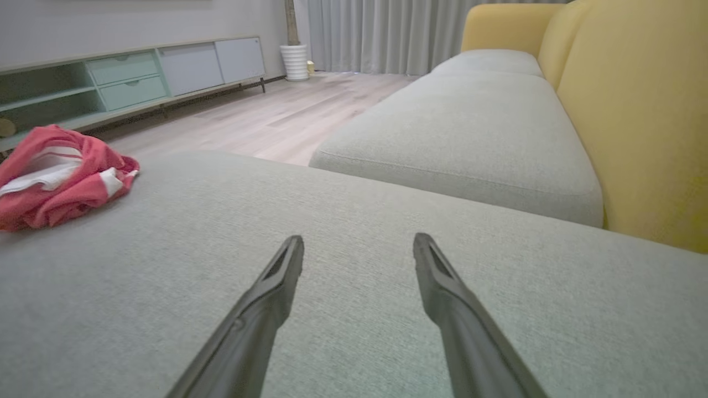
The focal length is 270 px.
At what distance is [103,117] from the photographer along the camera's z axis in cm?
161.0

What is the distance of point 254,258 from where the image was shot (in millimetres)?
240

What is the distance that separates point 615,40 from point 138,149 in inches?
84.26

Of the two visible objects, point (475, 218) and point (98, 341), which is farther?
point (475, 218)

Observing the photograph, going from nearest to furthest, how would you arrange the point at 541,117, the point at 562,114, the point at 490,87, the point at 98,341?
1. the point at 98,341
2. the point at 541,117
3. the point at 562,114
4. the point at 490,87

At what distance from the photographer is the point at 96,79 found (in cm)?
153.3

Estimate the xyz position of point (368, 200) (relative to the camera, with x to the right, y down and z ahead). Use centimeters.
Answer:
(1.7, -2.5, 32.5)

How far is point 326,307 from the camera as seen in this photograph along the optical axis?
19.6cm

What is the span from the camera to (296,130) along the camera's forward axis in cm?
173.4

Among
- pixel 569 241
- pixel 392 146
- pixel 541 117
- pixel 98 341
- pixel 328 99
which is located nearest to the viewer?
pixel 98 341

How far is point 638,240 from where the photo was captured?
26.7cm

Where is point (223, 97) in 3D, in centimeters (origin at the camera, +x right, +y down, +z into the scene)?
(-129.1, -123.2, 267.0)

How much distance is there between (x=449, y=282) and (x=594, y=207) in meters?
0.490

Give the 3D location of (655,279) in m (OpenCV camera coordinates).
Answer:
(0.249, 0.049, 0.213)

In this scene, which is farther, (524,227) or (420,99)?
(420,99)

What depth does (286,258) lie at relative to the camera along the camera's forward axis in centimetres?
9.4

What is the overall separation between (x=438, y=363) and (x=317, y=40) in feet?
14.400

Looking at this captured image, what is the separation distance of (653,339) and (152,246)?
40.9cm

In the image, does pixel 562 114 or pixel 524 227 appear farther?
pixel 562 114

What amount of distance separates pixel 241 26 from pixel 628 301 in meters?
3.464

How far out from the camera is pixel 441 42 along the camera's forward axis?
3093 mm

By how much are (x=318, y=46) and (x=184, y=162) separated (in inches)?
157.01

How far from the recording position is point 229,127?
1840 millimetres
